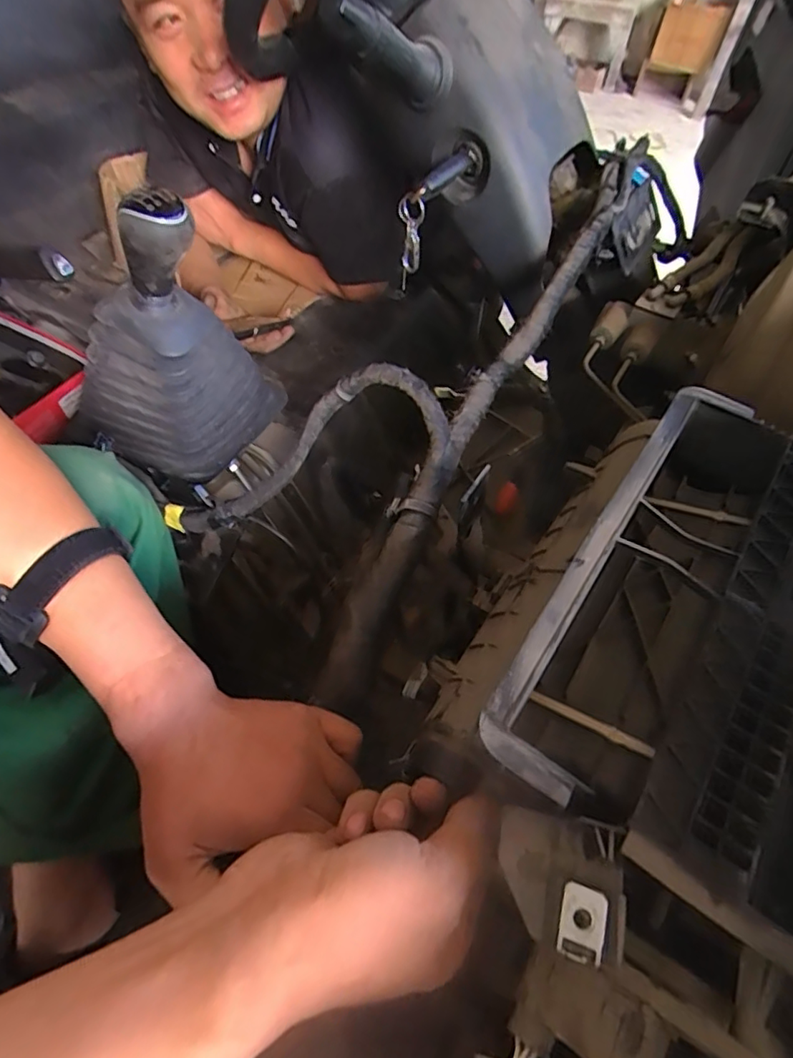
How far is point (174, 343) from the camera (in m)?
0.410
